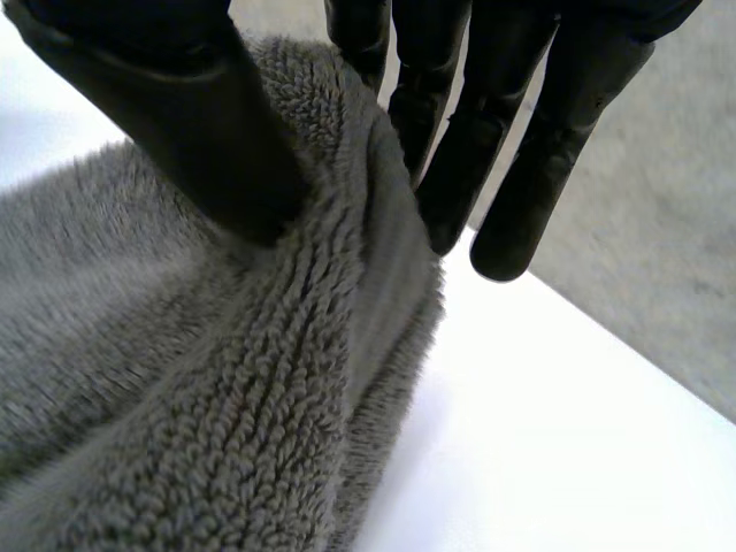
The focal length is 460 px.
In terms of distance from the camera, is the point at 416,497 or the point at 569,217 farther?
the point at 569,217

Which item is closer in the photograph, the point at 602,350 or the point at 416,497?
the point at 416,497

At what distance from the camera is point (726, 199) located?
0.46 metres

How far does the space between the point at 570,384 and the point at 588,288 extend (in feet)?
0.47

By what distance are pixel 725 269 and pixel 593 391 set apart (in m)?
0.19

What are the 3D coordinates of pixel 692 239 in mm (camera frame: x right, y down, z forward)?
(356, -35, 486)

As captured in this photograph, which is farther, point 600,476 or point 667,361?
point 667,361

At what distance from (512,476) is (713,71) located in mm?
432

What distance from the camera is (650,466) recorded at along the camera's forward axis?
0.45 metres

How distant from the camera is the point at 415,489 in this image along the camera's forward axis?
361 millimetres

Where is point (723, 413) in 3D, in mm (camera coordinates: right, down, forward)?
(421, 165, 524)

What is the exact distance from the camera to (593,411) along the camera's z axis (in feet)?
1.54

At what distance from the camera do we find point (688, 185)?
1.555 feet

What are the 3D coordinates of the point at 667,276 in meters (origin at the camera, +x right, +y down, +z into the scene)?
(0.345, 0.005, 0.511)

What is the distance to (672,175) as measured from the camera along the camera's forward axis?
18.88 inches

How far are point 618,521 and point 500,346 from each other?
0.19 meters

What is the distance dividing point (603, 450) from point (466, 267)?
0.24m

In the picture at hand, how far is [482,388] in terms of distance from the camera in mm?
444

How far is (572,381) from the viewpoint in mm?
487

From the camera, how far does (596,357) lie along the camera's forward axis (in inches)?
20.57

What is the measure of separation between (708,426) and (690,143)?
31.3 centimetres
